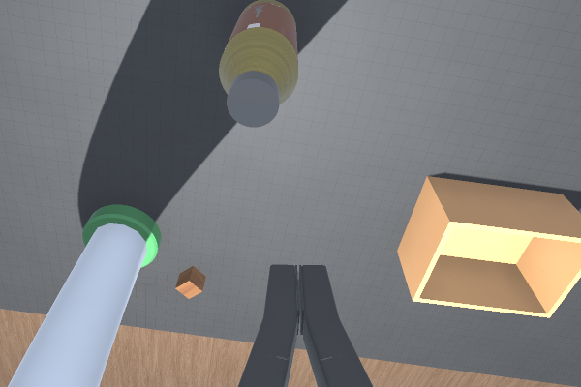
Does the direction the gripper faces take it within 1 inch of the bottle? -> No.
Before grasping the block, what lateral and vertical alignment move is needed? Roughly is fine. -> 4 inches to the left and 11 inches down to line up with the block.
Quick one: fingertip distance to the bin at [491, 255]? Roughly is fine. -> 17 inches in a straight line.
If the end effector should aim straight at the surface at [92, 38], what in-plane move is needed? Roughly is fine. -> Go 7 inches to the left and 1 inch up.
For the fingertips to meet the surface at [479, 28], what sideways, vertical and forward/back shift is required? Roughly is fine. -> The surface at [479, 28] is 7 inches to the right, 1 inch up and 10 inches forward.
In the left-right direction, how far is the surface at [257, 191] from the fingers? Roughly is fine. -> I'd say 1 inch to the left.
How far ahead along the tool axis is the block from the TCP? Roughly is fine. -> It's 10 inches.
